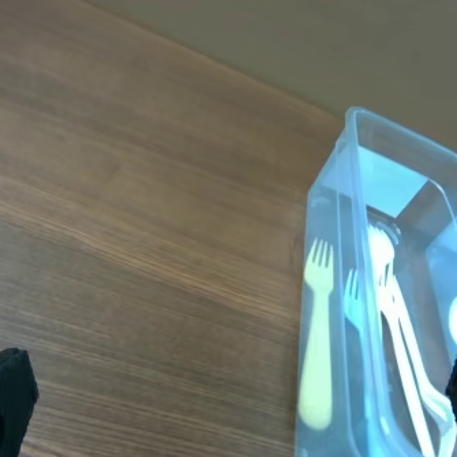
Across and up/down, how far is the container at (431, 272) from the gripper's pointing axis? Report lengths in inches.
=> Aligning the claw with the container at (431, 272) in the tool frame takes 7.2 in right and 6.7 in down.
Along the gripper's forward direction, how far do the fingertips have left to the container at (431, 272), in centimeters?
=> The remaining forward travel before the fingers are even with the container at (431, 272) is 29.4 cm.
